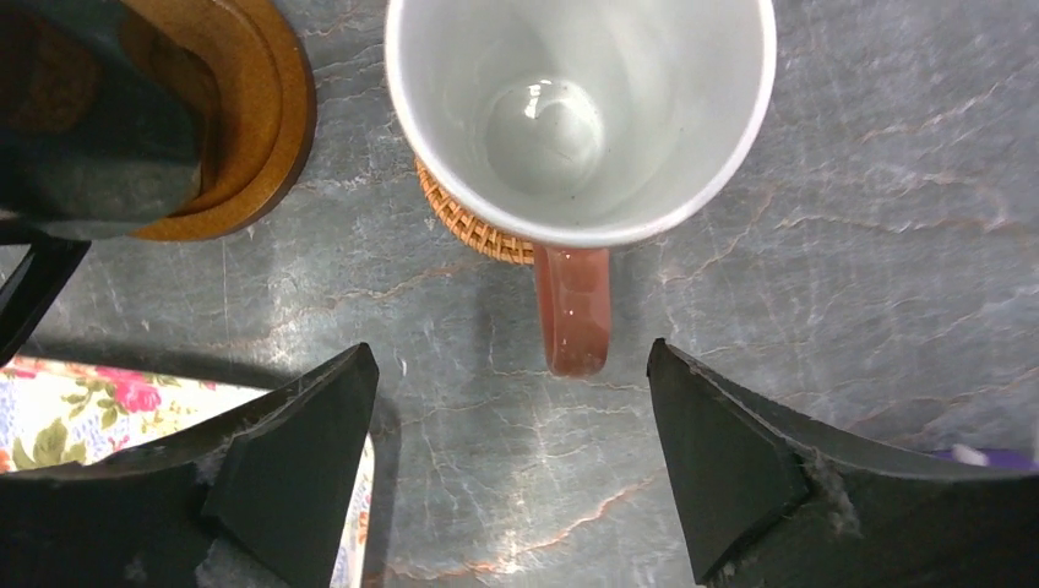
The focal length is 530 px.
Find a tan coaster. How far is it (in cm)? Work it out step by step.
Pixel: (482, 241)
Edge pixels: (422, 187), (525, 264)
Size in pixels = √((525 - 422)² + (264 - 187)²) = 129 px
Physical size ≈ 5.2 cm
Distance from the camera = focal length × physical size / size in pixels = 530 × 5.2 / 129 = 21.4 cm
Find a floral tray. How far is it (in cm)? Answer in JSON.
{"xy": [81, 410], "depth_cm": 21.2}
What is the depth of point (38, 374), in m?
0.21
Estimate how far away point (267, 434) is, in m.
0.08
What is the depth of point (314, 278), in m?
0.22
